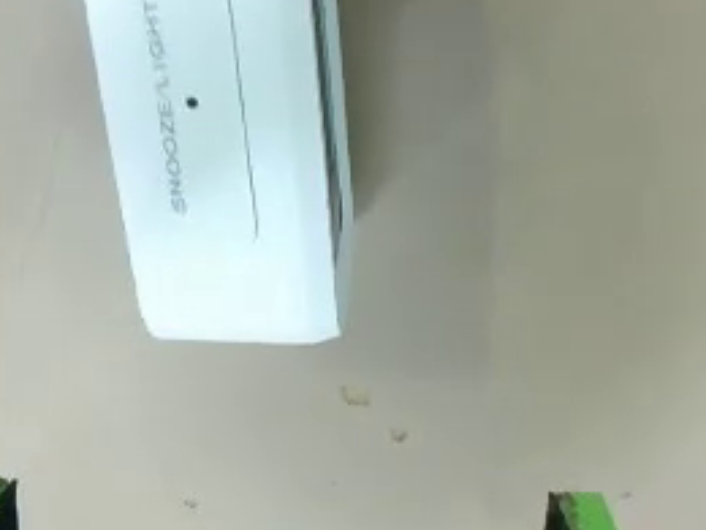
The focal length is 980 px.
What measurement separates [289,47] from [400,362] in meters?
0.144

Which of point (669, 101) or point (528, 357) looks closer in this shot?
point (669, 101)

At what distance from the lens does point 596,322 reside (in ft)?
1.007

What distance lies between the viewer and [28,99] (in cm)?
27.3

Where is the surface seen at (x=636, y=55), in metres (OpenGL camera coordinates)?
(0.081, 0.058, -0.266)

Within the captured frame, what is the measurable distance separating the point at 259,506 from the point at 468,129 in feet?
0.514

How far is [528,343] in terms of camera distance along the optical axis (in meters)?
0.311

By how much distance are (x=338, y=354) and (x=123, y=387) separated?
73 mm

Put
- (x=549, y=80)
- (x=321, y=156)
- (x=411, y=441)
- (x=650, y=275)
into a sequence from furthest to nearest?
(x=411, y=441) > (x=650, y=275) > (x=549, y=80) > (x=321, y=156)

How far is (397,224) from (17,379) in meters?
0.140

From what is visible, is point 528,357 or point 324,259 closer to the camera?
point 324,259

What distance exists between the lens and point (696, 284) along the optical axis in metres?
0.300

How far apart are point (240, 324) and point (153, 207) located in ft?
0.115

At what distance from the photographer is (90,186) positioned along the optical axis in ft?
0.938

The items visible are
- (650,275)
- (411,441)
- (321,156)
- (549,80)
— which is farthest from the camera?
(411,441)

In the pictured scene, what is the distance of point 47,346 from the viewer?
0.314m

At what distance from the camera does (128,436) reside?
13.02 inches

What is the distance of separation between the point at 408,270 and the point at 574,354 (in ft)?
0.206

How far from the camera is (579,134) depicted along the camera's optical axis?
0.277 metres

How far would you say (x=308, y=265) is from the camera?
21.9 centimetres

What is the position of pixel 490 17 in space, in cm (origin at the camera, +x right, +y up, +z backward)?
(3.8, 6.7, -26.1)

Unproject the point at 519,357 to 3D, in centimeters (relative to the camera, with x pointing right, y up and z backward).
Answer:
(5.4, -3.0, -31.3)

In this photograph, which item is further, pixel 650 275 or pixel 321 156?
pixel 650 275
